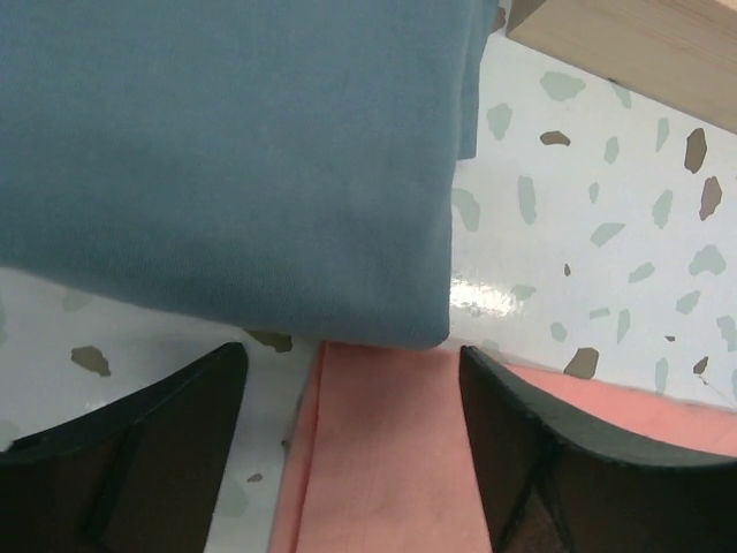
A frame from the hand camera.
[request] how far in front of the tool tip is the folded teal t-shirt seen at (230,150), along the approach
[reply] ~0.5 inches
[request] Which way is the folded teal t-shirt seen at (230,150) from the gripper, left or right?
[reply] Left
